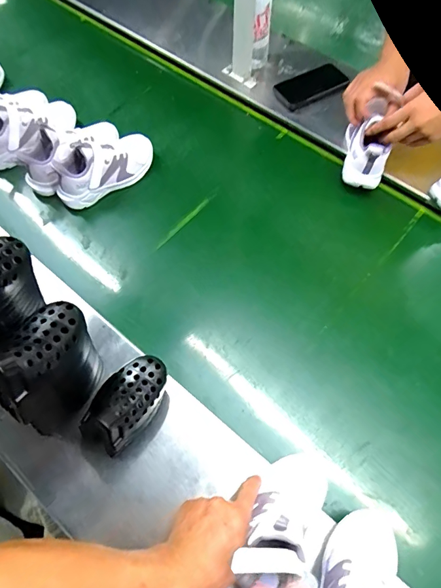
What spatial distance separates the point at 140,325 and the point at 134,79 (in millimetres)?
620

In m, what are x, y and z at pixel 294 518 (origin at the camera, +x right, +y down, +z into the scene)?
(0.087, 0.266, 0.468)

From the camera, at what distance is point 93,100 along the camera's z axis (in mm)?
887

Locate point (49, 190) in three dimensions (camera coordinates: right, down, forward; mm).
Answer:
(-337, -203, 776)

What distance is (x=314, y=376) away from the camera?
627 millimetres

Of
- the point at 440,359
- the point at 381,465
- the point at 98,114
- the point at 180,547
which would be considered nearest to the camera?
the point at 180,547

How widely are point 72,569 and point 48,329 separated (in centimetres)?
23.4

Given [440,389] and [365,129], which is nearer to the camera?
[440,389]

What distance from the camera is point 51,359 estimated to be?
0.422 meters

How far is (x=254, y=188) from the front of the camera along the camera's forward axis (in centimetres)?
77.5

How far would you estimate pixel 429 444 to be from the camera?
581 mm

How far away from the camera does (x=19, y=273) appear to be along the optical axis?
0.495 metres

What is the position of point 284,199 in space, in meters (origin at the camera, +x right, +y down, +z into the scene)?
(0.125, -0.183, 0.764)

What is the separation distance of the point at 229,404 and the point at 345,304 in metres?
0.259

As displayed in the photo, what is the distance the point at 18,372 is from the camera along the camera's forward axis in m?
0.398

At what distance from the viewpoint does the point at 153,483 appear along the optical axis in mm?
546

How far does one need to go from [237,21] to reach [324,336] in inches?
25.25

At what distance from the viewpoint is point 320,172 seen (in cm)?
80.2

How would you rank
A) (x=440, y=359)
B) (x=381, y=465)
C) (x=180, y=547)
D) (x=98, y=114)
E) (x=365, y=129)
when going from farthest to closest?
1. (x=98, y=114)
2. (x=365, y=129)
3. (x=440, y=359)
4. (x=381, y=465)
5. (x=180, y=547)

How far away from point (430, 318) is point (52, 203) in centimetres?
74.1

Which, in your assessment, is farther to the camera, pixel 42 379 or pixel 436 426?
pixel 436 426

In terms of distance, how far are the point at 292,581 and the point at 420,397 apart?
33.3 centimetres

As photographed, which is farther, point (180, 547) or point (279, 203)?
point (279, 203)
